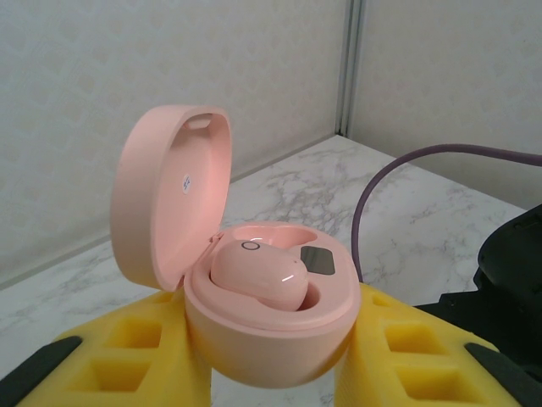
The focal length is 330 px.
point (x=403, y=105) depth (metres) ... 0.830
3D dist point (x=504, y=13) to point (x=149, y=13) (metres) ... 0.630
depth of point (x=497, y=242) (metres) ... 0.196
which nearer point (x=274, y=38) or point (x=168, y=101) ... point (x=168, y=101)
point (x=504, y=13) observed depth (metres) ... 0.608
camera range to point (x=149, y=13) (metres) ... 0.508
